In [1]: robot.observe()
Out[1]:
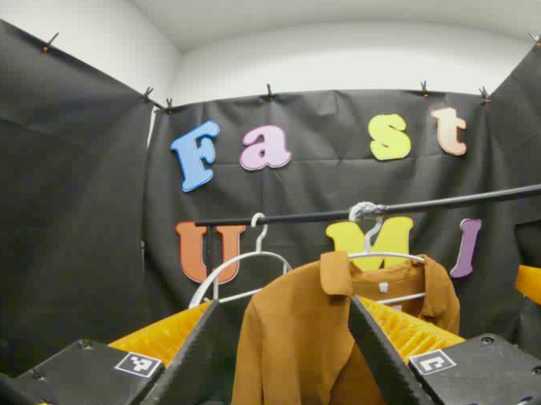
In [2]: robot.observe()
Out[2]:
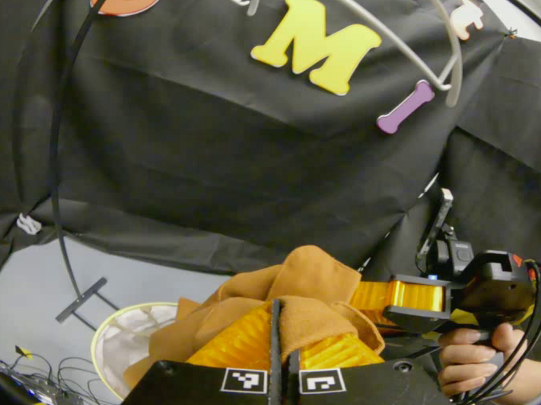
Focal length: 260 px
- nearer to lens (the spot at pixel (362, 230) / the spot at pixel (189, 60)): The spot at pixel (189, 60)
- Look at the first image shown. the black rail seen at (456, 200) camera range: 11.0in
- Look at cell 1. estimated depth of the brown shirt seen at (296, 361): 11.8in
